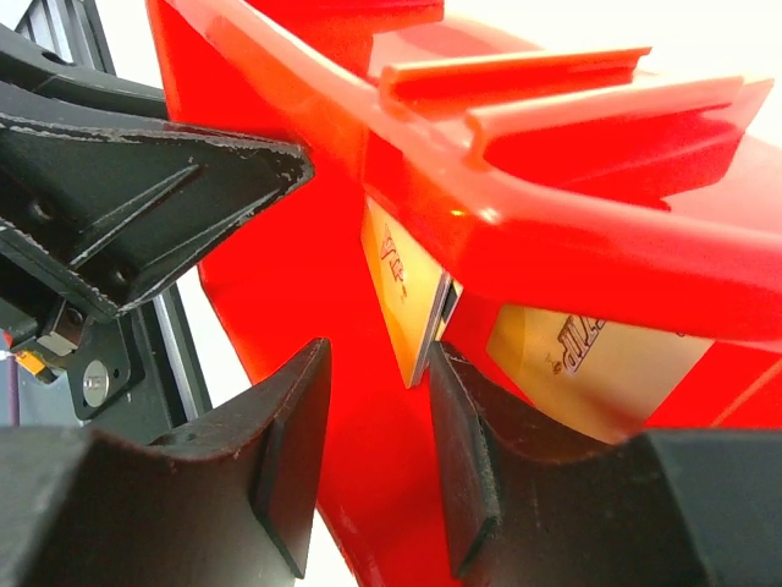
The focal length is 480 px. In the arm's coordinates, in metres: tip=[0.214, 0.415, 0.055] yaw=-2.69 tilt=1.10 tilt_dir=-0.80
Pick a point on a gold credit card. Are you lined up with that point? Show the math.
Gold credit card: at (413, 286)
Where the gripper would land if lowered vertically: (408, 353)
Gap right in the picture ≈ 0.008 m
Gap up in the picture ≈ 0.021 m
Picture right, in the arm's axes = (cos(yaw), sin(yaw)) = (cos(-2.69), sin(-2.69)) = (-0.900, -0.436)
Picture up, in the arm's axes = (-sin(yaw), cos(yaw)) = (0.436, -0.900)
Move = gap right × picture right + gap up × picture up = 0.008 × (-0.900, -0.436) + 0.021 × (0.436, -0.900) = (0.002, -0.022) m
New position = tip + move = (0.214, 0.415) + (0.002, -0.022) = (0.216, 0.393) m
Distance to move = √(0.002² + (-0.022)²) = 0.022 m
Lined up (within 0.02 m)? 0.022 ≥ 0.02, so no
